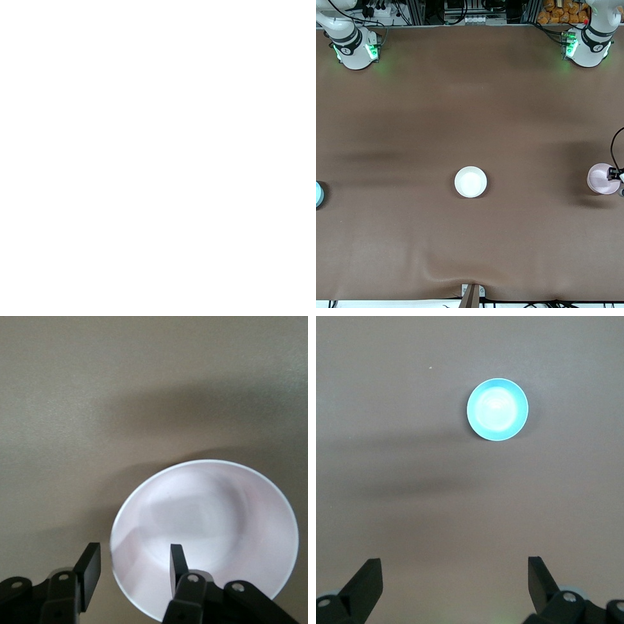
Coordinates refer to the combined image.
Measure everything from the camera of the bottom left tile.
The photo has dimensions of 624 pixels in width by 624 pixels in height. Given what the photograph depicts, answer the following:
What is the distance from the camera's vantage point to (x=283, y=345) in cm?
17.4

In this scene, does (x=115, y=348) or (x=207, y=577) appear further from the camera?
(x=115, y=348)

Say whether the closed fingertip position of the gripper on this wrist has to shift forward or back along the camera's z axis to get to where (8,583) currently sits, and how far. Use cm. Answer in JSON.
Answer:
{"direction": "back", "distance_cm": 5.8}

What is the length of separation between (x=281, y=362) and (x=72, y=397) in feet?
0.492

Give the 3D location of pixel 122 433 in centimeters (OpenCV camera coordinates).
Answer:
(-2.3, -2.7, 18.3)

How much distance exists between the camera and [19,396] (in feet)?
0.578

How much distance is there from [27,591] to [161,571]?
0.108 m

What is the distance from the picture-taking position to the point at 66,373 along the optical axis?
0.174m

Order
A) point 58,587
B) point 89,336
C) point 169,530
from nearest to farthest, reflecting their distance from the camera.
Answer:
point 58,587, point 89,336, point 169,530

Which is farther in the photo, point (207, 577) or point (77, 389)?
point (77, 389)

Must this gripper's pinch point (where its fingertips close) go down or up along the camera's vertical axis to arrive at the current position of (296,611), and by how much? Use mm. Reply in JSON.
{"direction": "down", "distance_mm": 60}

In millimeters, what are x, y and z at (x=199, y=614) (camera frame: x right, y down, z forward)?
(16, 50, 86)

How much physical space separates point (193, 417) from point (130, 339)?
0.228ft

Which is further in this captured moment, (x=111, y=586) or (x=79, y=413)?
(x=111, y=586)

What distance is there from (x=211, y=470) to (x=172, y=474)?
0.029 meters

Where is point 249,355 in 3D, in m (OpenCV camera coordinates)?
(0.067, -0.080, 0.175)

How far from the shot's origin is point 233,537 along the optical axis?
0.196 meters

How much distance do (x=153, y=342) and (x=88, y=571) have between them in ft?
0.499

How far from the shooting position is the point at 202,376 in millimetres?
177

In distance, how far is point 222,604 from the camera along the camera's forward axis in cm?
10.5

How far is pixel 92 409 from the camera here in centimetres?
18.0

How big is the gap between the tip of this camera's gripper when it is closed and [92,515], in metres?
0.056

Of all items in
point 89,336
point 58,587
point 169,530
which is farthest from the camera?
point 169,530

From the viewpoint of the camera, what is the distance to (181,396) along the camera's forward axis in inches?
7.05

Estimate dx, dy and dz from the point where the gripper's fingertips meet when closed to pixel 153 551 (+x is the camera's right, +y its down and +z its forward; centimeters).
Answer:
(1.2, 0.1, 3.2)

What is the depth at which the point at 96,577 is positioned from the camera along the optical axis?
0.153 m

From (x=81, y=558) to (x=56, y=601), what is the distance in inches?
1.84
